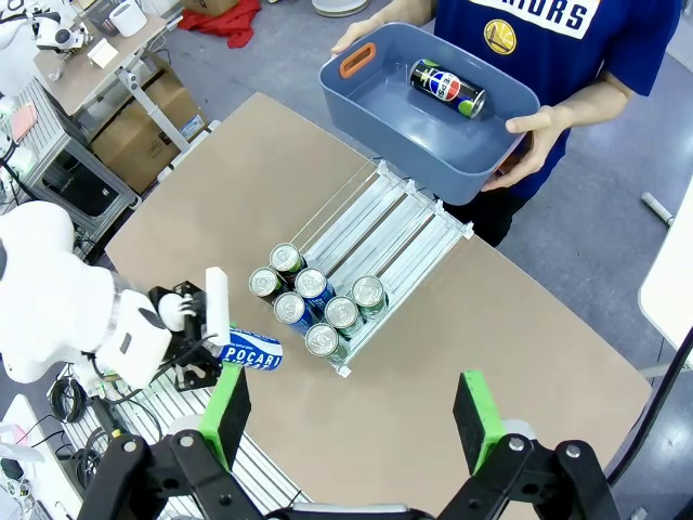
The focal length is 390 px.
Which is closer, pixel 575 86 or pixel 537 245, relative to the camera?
pixel 575 86

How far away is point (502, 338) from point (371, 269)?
286 millimetres

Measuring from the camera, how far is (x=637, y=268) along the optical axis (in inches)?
59.49

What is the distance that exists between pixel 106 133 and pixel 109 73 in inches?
22.18

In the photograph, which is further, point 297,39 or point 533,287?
point 297,39

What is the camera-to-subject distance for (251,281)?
0.664m

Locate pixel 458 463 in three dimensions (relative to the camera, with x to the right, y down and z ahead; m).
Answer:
(0.205, 0.350, 0.627)

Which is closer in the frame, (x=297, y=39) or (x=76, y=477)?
(x=76, y=477)

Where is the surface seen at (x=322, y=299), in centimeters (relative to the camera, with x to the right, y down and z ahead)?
(-3.8, 4.9, 64.1)

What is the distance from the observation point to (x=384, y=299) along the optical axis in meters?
0.645

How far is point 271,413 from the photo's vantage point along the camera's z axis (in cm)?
70.8

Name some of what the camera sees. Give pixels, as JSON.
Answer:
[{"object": "blue-grey plastic bin", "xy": [363, 103]}, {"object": "white wire dispenser", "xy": [401, 222]}]

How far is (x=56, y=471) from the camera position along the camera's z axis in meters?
0.811

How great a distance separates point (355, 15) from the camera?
221.1cm

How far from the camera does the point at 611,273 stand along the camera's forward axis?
5.029ft

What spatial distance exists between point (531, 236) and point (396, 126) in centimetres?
130.9

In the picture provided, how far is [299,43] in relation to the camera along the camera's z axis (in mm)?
2191

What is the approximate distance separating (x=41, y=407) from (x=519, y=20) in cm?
272.2
